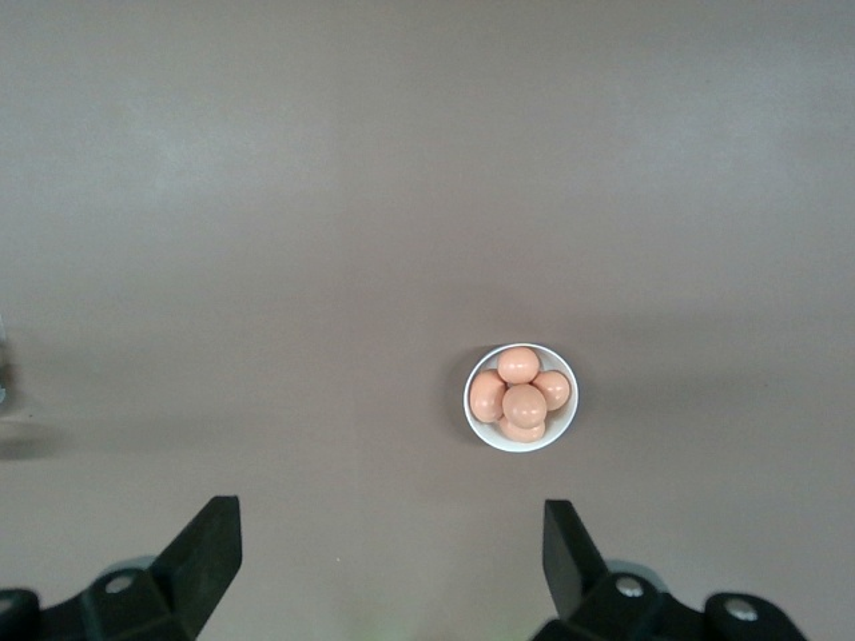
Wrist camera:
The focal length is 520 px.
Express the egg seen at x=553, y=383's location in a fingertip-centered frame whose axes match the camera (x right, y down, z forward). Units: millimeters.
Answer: (136, 3, 364)
